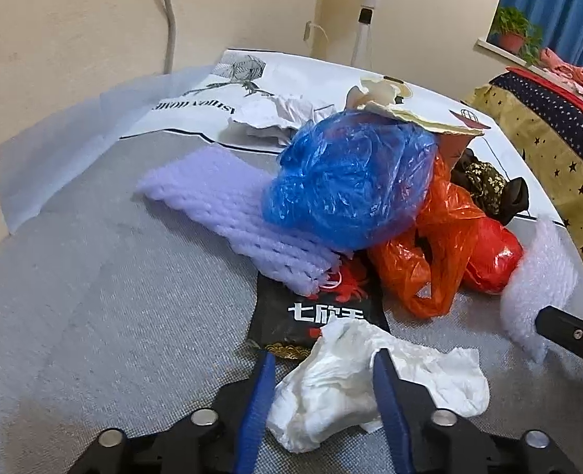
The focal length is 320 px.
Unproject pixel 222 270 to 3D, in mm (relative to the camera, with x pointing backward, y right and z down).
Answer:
(-171, -38, 17)

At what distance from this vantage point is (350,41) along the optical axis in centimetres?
129.8

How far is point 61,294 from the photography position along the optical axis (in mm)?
147

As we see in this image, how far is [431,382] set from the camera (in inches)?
4.49

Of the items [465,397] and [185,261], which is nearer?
[465,397]

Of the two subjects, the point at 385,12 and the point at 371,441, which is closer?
the point at 371,441

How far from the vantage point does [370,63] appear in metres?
1.352

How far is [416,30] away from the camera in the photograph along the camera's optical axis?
1189 millimetres

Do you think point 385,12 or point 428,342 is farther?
point 385,12

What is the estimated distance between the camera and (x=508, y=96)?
30.11 inches

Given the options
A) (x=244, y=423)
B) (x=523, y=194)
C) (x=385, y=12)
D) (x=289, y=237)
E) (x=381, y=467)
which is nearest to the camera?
(x=244, y=423)

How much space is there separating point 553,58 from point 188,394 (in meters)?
2.247

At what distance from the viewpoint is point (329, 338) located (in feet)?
0.409

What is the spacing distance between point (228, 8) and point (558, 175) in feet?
2.373

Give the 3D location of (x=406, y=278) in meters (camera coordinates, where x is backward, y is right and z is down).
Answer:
(-0.151, 0.057, 0.020)

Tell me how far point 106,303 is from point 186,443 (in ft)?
0.368

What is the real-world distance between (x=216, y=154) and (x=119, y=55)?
0.565ft

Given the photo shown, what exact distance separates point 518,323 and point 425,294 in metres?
0.061

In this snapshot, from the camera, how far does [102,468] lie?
4.9cm

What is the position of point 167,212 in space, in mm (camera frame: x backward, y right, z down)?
(-202, -82, -18)

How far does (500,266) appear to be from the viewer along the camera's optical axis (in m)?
0.168

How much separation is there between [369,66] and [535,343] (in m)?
1.527

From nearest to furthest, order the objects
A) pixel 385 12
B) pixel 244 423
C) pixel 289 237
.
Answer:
pixel 244 423 → pixel 289 237 → pixel 385 12
